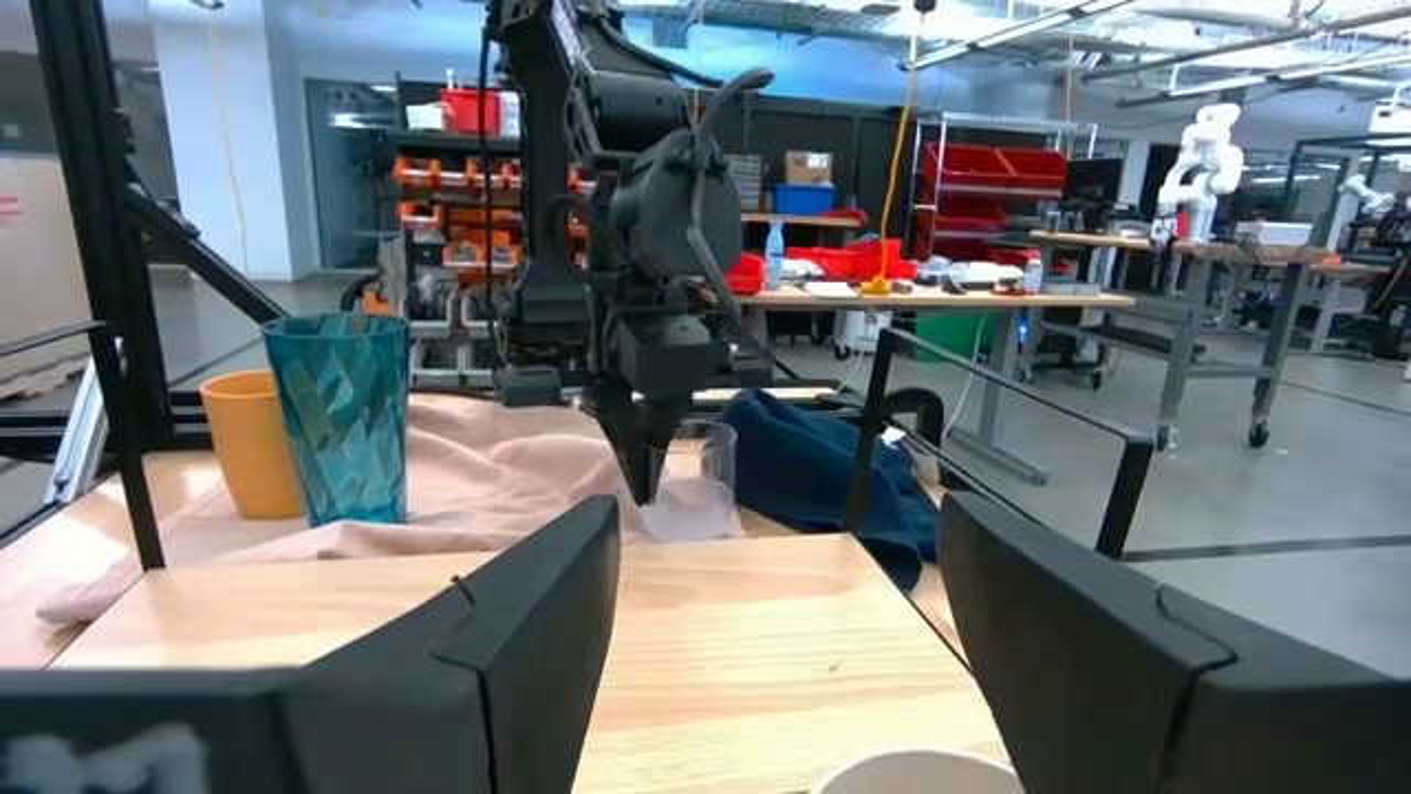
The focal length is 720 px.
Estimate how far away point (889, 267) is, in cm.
258.8
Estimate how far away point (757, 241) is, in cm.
403.3
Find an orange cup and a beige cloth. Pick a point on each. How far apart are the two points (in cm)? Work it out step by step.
Orange cup: at (243, 415), depth ~ 49.4 cm
Beige cloth: at (508, 464), depth ~ 62.8 cm
Gap in the image plane ~ 15.4 cm
Depth gap = 62.8 - 49.4 = 13.4 cm
Distance = sqrt(gap in the image plane**2 + depth gap**2) = sqrt(15.4**2 + 13.4**2) = 20.4 cm
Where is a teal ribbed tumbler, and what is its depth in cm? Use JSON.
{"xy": [340, 365], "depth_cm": 44.8}
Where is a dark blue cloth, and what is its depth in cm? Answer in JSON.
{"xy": [796, 448], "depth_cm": 56.2}
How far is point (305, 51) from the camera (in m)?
4.518
